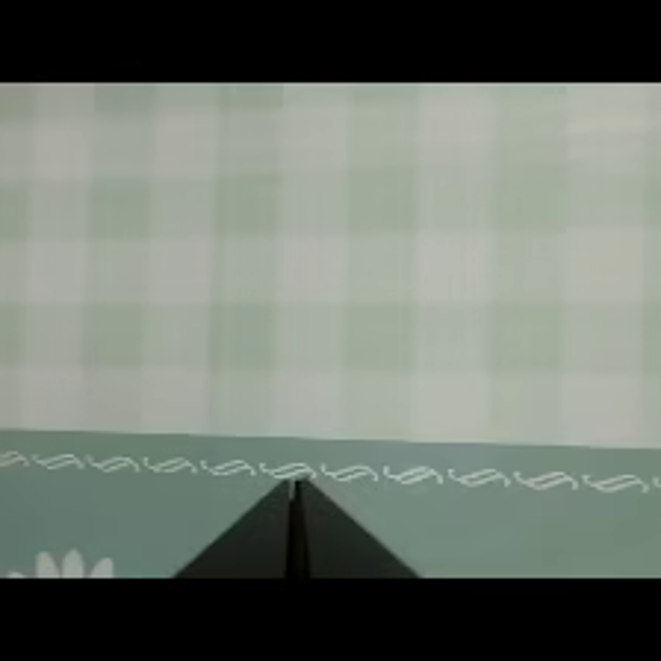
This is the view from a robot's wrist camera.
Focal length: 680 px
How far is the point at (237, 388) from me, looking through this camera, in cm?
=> Approx. 40.9 centimeters.
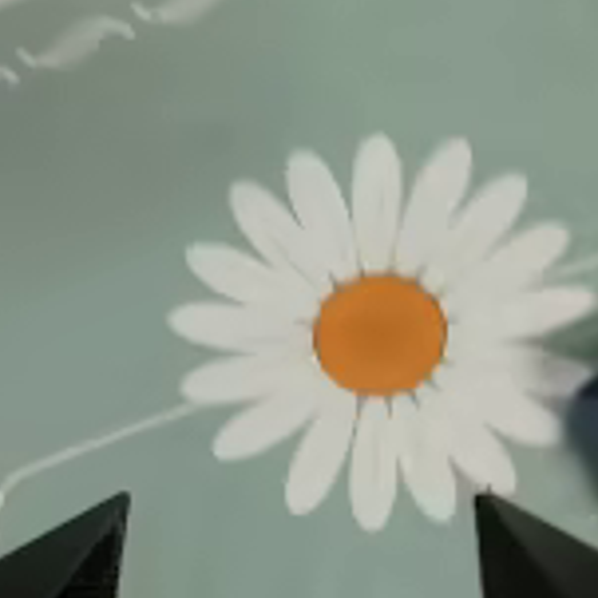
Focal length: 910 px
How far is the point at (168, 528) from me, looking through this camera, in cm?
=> Approx. 28.6 centimeters.
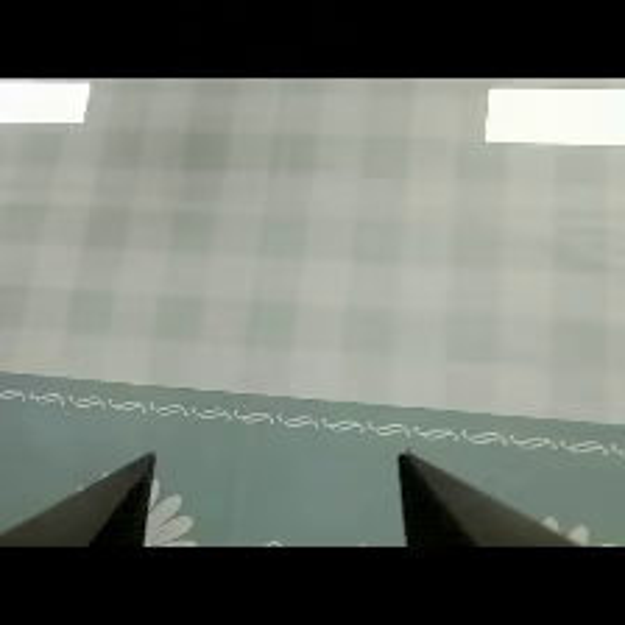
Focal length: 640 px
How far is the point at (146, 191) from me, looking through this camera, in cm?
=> Approx. 57.6 centimeters.
